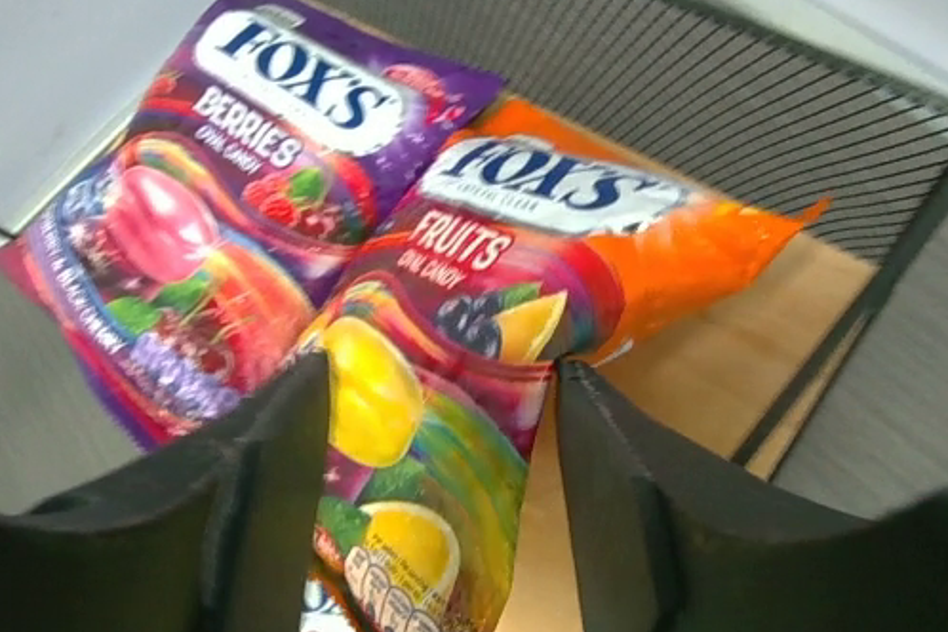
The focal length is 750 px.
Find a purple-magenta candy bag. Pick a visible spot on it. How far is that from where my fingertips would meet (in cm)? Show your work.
Where the fingertips would meet: at (442, 373), depth: about 14.9 cm
Purple-magenta candy bag: at (183, 259), depth: about 25.2 cm
Forward = object depth - fingertip depth = 25.2 - 14.9 = 10.3 cm
Right of the fingertips: about -8.9 cm
Down from the fingertips: about -2.6 cm
Total distance = sqrt(forward^2 + right^2 + down^2) = sqrt(10.3^2 + (-8.9)^2 + (-2.6)^2) = 13.9 cm
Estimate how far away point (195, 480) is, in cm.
8.1
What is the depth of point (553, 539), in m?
0.215
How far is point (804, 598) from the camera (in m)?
0.048
